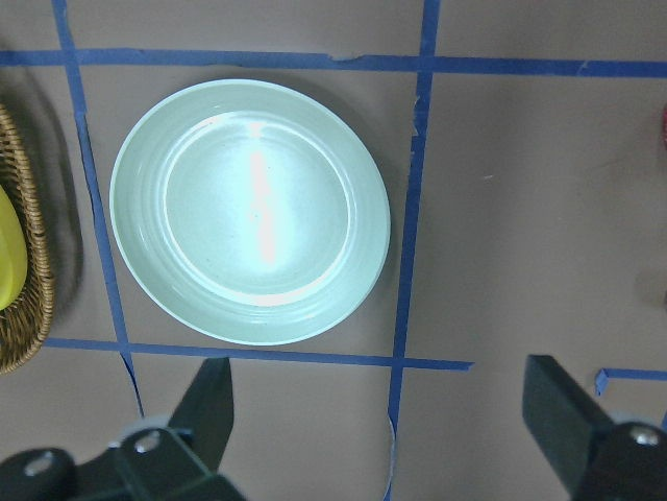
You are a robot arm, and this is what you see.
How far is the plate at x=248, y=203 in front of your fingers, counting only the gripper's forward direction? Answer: 8.0 in
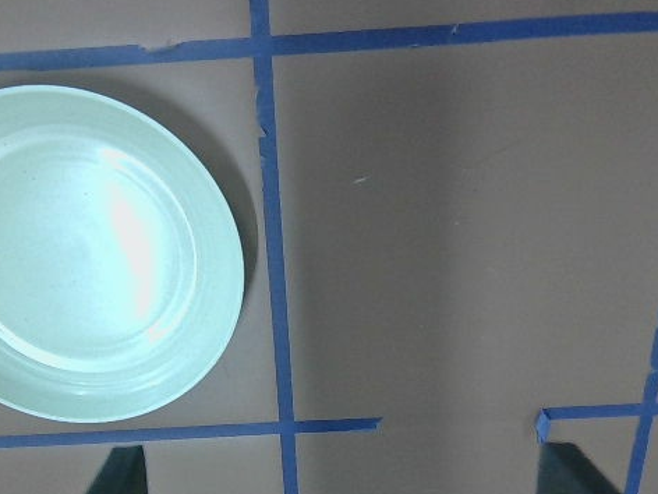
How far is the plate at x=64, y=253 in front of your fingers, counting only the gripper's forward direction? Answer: 8.8 in
